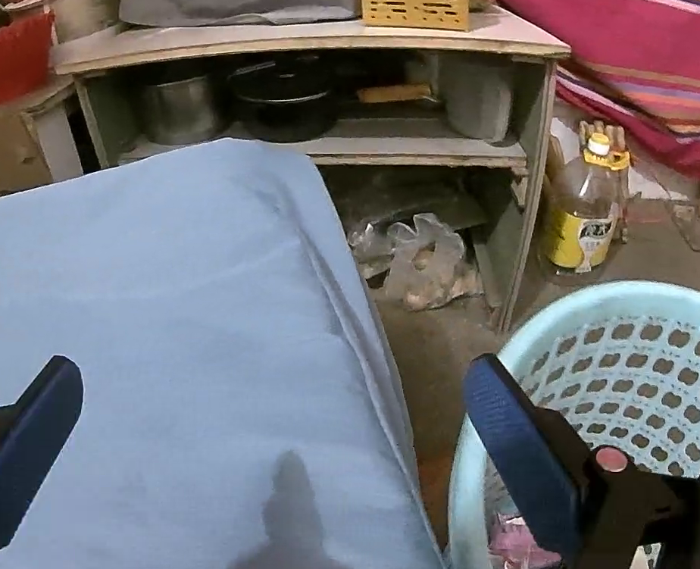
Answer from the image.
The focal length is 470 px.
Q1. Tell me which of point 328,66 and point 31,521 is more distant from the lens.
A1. point 328,66

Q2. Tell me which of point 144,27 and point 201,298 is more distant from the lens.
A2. point 144,27

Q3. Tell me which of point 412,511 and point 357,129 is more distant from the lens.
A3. point 357,129

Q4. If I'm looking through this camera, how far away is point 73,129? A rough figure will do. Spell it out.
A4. sixty-seven centimetres

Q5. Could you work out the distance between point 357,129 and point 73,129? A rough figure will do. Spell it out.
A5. fifty centimetres

